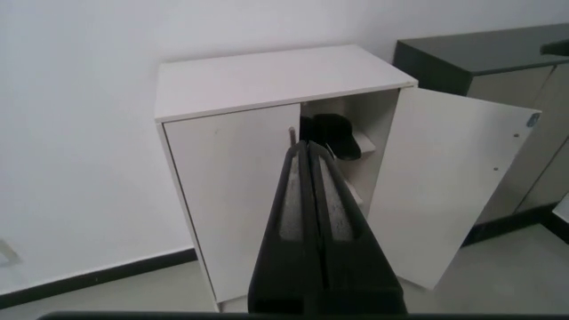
How far are the surface at (x=471, y=253) and the surface at (x=194, y=292) from each other?
Answer: Roughly 44.0 in in a straight line.
How far are the surface at (x=497, y=99) and the surface at (x=383, y=141) from each other?
Answer: Roughly 10.8 in in a straight line.
How far are the surface at (x=364, y=142) and the surface at (x=468, y=272) from each other?
Answer: Roughly 33.1 in in a straight line.
How far from the camera would you say the surface at (x=471, y=253) is?
Answer: Somewhere near 48.2 in.
How far away does the surface at (x=497, y=99) sit from the point where this was shot?
Answer: Its depth is about 26.1 in.
